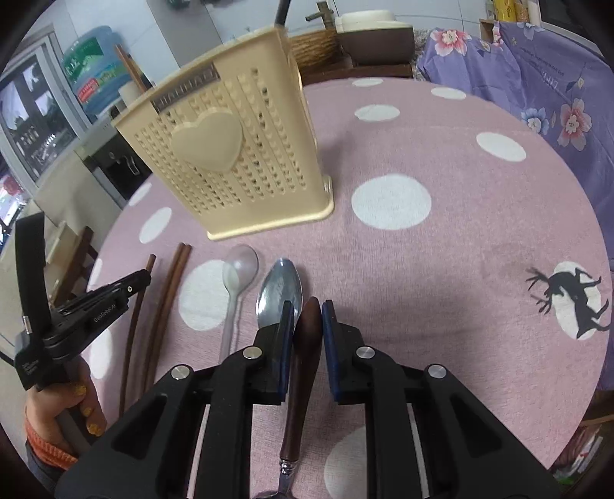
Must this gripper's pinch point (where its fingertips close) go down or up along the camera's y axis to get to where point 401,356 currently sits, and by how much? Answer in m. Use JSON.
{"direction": "down", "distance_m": 0.027}

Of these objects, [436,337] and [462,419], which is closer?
[462,419]

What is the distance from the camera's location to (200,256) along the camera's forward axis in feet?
0.733

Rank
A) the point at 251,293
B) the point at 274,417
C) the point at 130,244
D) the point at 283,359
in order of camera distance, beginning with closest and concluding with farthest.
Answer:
the point at 283,359
the point at 274,417
the point at 251,293
the point at 130,244

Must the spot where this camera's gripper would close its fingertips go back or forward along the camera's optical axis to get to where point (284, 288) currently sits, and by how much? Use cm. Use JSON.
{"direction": "forward", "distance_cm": 1.9}

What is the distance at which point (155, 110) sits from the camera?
0.114 m

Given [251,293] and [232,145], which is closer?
[232,145]

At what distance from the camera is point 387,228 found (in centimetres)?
17.9

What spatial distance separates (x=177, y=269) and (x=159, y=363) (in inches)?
3.84

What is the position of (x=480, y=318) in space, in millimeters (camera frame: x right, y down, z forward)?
(110, 44, 116)

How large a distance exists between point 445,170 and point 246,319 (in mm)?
227

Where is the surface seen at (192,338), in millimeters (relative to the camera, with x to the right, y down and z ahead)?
(-95, 75, 168)

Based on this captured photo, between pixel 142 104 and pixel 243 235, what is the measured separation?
0.493 ft

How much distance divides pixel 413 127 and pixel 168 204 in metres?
0.375

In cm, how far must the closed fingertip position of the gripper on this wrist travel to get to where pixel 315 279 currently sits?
4.4

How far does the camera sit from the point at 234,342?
0.157 meters

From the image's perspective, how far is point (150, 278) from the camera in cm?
20.8

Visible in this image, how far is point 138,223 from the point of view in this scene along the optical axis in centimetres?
32.7

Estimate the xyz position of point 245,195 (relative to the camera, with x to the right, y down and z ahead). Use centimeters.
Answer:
(-5.2, -4.3, 18.7)

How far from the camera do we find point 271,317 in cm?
14.3

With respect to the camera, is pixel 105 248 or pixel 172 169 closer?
pixel 172 169

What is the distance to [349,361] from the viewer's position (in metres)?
0.074

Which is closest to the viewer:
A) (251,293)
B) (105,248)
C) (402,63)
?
(251,293)

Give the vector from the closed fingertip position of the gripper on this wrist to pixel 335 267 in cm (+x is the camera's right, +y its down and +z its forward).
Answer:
(1.9, -2.2, 4.2)

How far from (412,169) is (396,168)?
0.053 feet

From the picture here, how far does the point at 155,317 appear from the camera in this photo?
0.622ft
